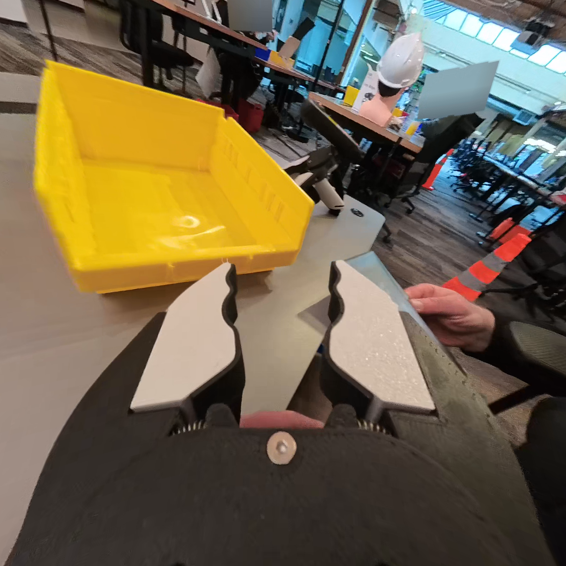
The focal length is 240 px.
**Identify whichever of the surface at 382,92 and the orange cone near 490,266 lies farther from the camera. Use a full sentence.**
For the surface at 382,92 versus the orange cone near 490,266, the deeper object is the surface at 382,92.

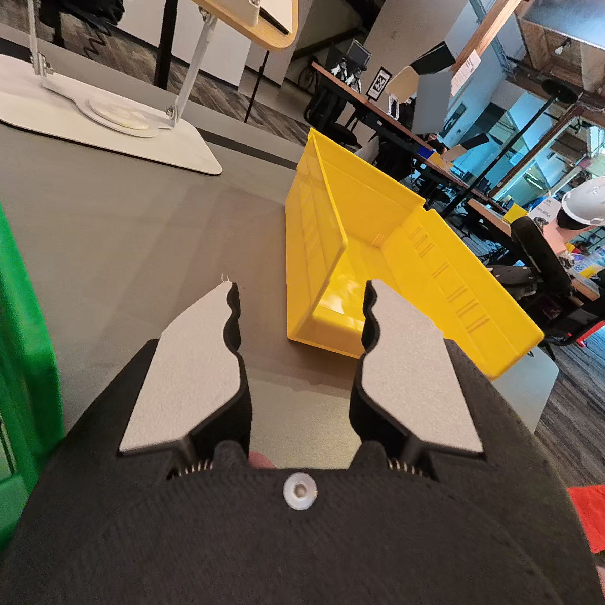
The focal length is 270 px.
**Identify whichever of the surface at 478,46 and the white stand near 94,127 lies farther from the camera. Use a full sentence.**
For the surface at 478,46 versus the white stand near 94,127, the deeper object is the surface at 478,46.

